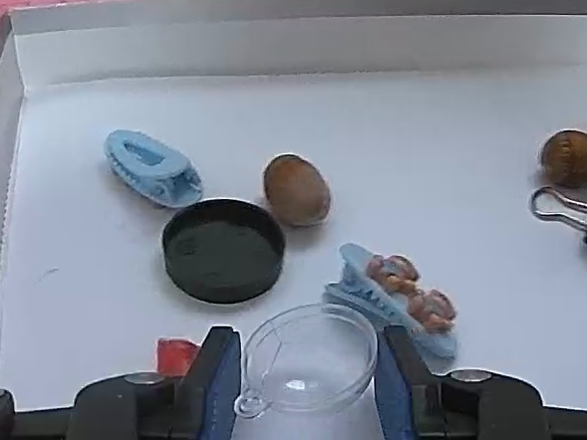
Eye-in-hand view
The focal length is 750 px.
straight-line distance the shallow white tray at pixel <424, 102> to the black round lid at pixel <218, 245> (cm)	10.8
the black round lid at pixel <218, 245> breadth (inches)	1.3
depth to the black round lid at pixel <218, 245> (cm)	20.3
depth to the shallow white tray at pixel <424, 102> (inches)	10.8
